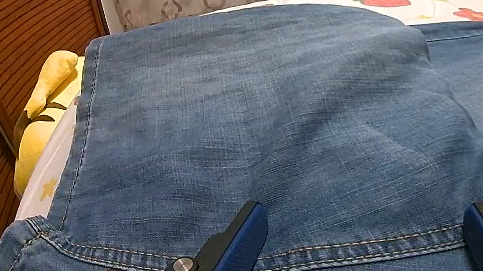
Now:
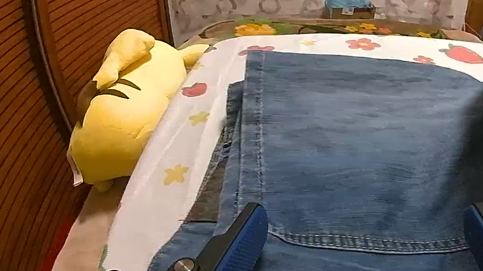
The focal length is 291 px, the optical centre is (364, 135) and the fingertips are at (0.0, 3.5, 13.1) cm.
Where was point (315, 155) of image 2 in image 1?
[131, 143]
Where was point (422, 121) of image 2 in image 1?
[273, 73]
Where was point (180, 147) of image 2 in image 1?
[58, 160]
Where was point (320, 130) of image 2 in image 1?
[141, 111]
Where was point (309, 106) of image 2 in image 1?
[137, 86]
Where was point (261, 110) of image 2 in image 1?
[92, 102]
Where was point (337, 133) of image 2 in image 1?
[159, 112]
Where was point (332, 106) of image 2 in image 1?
[163, 80]
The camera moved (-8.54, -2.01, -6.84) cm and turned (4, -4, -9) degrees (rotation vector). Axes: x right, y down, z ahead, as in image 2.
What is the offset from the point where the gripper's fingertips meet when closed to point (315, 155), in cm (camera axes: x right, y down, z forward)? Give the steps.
Same point in image 1: (131, 143)
Lens distortion: too large to triangulate
Estimated depth ≈ 19.7 cm
Right of the camera = (x − centre x) × depth / focal length = (315 − 364) × 19.7 / 291 = -3.3 cm
Down from the camera = (y − centre y) × depth / focal length = (155 − 135) × 19.7 / 291 = 1.4 cm
Offset = (right, down, depth) − fingertips = (-3.3, 1.4, 19.7) − (0.0, 3.5, 13.1) = (-3.3, -2.1, 6.6) cm
Between the fingers? no
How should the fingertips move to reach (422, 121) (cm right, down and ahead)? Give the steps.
Same point in image 1: (273, 73)
Lens distortion: small
Corrected for the turn = (273, 73) rotated by (-4, 4, 9) degrees = (305, 83)
Disparity in x = 305 − 422 = -117 px
Pixels from centre = 305 − 364 = -59 px
Depth = (focal length × move right − pixels from centre × move ahead) / disparity = (291 × (-8.54) − (-59) × (-6.84)) / (-117) = (-2485.14 − 403.56) / (-117) = -2888.7 / (-117) = 24.7 cm
Right of the camera = (x − centre x) × depth / focal length = (422 − 364) × 24.7 / 291 = 4.9 cm
Down from the camera = (y − centre y) × depth / focal length = (121 − 135) × 24.7 / 291 = -1.2 cm
Offset = (right, down, depth) − fingertips = (4.9, -1.2, 24.7) − (0.0, 3.5, 13.1) = (4.9, -4.7, 11.6) cm
Between the fingers? no
